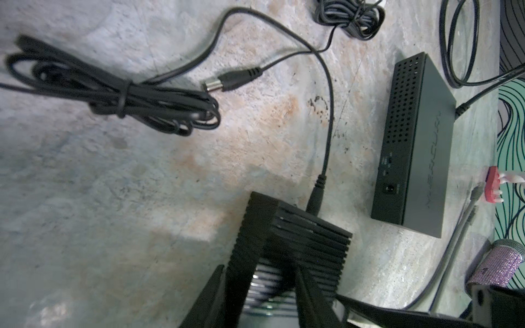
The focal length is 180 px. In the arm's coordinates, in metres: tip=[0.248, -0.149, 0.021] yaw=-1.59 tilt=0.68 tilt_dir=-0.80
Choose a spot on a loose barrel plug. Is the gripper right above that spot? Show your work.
Loose barrel plug: at (230, 81)
Where the gripper would land: (256, 275)
Error right in the picture ≈ -0.011 m
Error up in the picture ≈ 0.094 m
Picture right, in the arm's axes = (cos(yaw), sin(yaw)) = (cos(-1.59), sin(-1.59)) = (-0.019, -1.000)
Picture up, in the arm's axes = (-sin(yaw), cos(yaw)) = (1.000, -0.019)
Move = error right × picture right + error up × picture up = -0.011 × (-0.019, -1.000) + 0.094 × (1.000, -0.019) = (0.094, 0.009) m
Target = tip + move = (0.248, -0.149) + (0.094, 0.009) = (0.342, -0.140) m
Length of the move = √(0.094² + 0.009²) = 0.094 m
Lined up (within 0.02 m)? 0.094 ≥ 0.02, so no
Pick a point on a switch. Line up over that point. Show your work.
Switch: at (301, 238)
Where the gripper would land: (256, 275)
Error right in the picture ≈ 0.021 m
Error up in the picture ≈ 0.017 m
Picture right, in the arm's axes = (cos(yaw), sin(yaw)) = (cos(-1.59), sin(-1.59)) = (-0.019, -1.000)
Picture up, in the arm's axes = (-sin(yaw), cos(yaw)) = (1.000, -0.019)
Move = error right × picture right + error up × picture up = 0.021 × (-0.019, -1.000) + 0.017 × (1.000, -0.019) = (0.017, -0.021) m
Target = tip + move = (0.248, -0.149) + (0.017, -0.021) = (0.265, -0.170) m
Length of the move = √(0.017² + (-0.021)²) = 0.027 m
Already lined up (within 0.02 m)? 0.027 ≥ 0.02, so no
